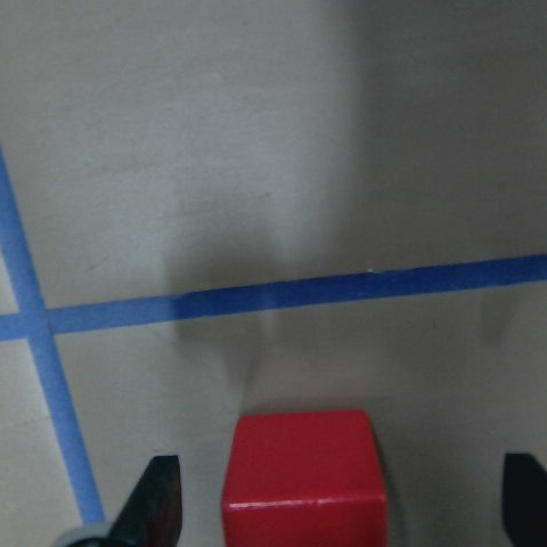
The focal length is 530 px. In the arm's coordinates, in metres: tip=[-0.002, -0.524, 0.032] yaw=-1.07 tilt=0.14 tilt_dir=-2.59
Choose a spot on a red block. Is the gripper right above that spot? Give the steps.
Red block: at (303, 487)
Where the gripper would land: (341, 426)
Error right in the picture ≈ -0.013 m
Error up in the picture ≈ -0.007 m
Picture right, in the arm's axes = (cos(yaw), sin(yaw)) = (cos(-1.07), sin(-1.07)) = (0.480, -0.877)
Picture up, in the arm's axes = (-sin(yaw), cos(yaw)) = (0.877, 0.480)
Move = error right × picture right + error up × picture up = -0.013 × (0.480, -0.877) + (-0.007) × (0.877, 0.480) = (-0.012, 0.008) m
New position = tip + move = (-0.002, -0.524) + (-0.012, 0.008) = (-0.014, -0.516) m
Distance to move = √((-0.012)² + 0.008²) = 0.014 m
Lined up (within 0.02 m)? 0.014 < 0.02, so yes
